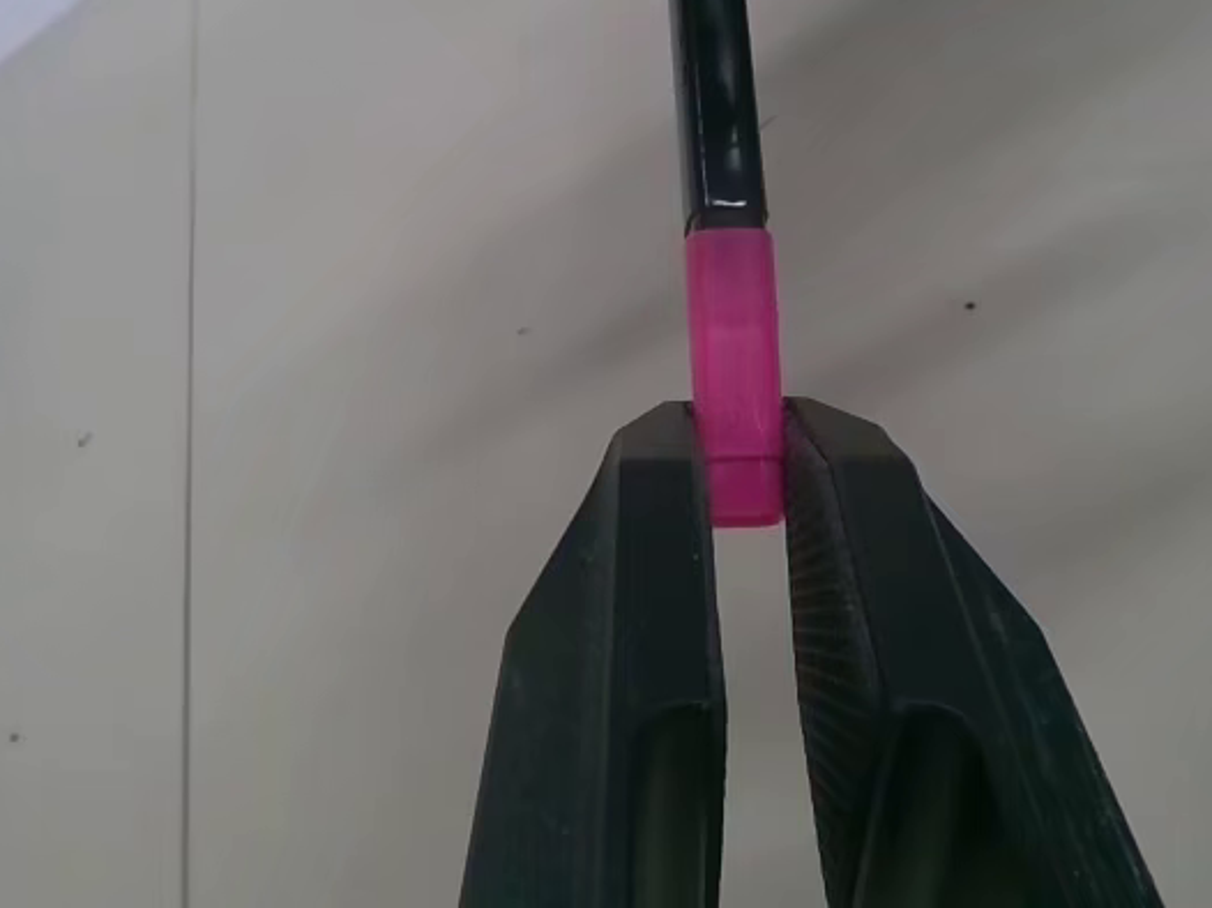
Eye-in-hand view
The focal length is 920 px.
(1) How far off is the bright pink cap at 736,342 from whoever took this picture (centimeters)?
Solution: 9.9
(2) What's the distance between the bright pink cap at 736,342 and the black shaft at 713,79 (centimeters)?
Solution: 3.3
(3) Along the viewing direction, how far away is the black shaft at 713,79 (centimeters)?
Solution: 10.9
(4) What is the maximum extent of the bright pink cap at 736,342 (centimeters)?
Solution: 3.3
